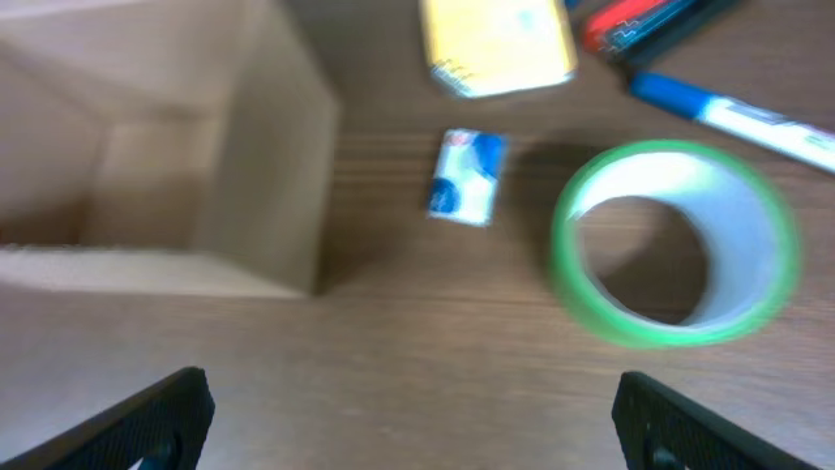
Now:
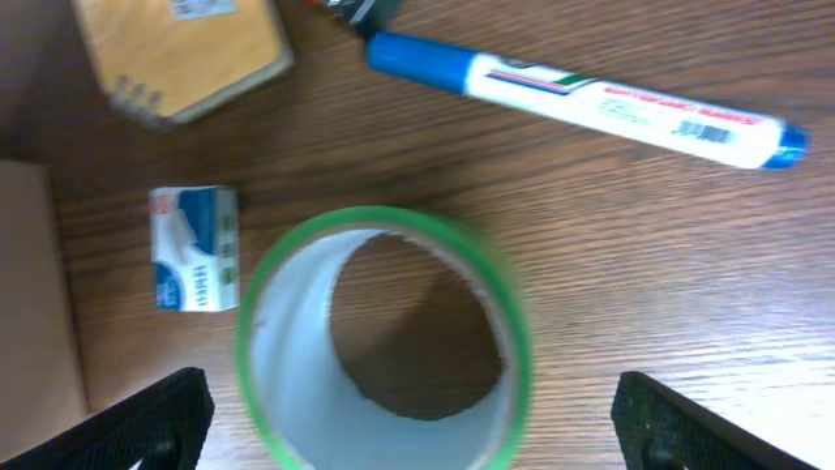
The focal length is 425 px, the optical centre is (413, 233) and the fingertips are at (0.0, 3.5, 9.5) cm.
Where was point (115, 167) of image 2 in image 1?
[401, 117]
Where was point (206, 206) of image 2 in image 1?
[497, 147]
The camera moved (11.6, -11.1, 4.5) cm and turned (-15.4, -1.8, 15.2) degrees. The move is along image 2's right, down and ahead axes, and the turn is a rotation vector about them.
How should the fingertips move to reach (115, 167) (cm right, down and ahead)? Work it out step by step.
Same point in image 1: (401, 117)
Lens distortion: small
With the camera's turn undone = (401, 117) rotated by (15.4, 1.8, -15.2) degrees = (364, -11)
Shift in x = 364 - 115 = 249 px
Pixels from centre = 364 - 413 = -49 px
Depth = (focal length · move right - pixels from centre · move ahead) / shift = (425 · 11.6 - (-49) · 4.5) / 249 = (4930 - (-220.5)) / 249 = 5150.5 / 249 = 20.7 cm
Right of the camera ≈ -14.7 cm
Down from the camera ≈ -3.2 cm
From the fingertips = (right, down, depth) - fingertips = (-14.7, -3.2, 20.7) - (0.0, 3.5, 9.5) = (-14.7, -6.7, 11.2) cm
Would closing now pinch that exact spot? no
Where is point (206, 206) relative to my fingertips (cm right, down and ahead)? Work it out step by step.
Same point in image 1: (497, 147)
Lens distortion: small
With the camera's turn undone = (497, 147) rotated by (15.4, 1.8, -15.2) degrees = (476, -6)
Shift in x = 476 - 206 = 270 px
Pixels from centre = 476 - 413 = 63 px
Depth = (focal length · move right - pixels from centre · move ahead) / shift = (425 · 11.6 - 63 · 4.5) / 270 = (4930 - 283.5) / 270 = 4646.5 / 270 = 17.2 cm
Right of the camera = (x - centre x) · depth / focal length = (206 - 413) · 17.2 / 425 = -8.4 cm
Down from the camera = (y - centre y) · depth / focal length = (206 - 233) · 17.2 / 425 = -1.1 cm
From the fingertips = (right, down, depth) - fingertips = (-8.4, -1.1, 17.2) - (0.0, 3.5, 9.5) = (-8.4, -4.6, 7.7) cm
Would closing now pinch that exact spot? no
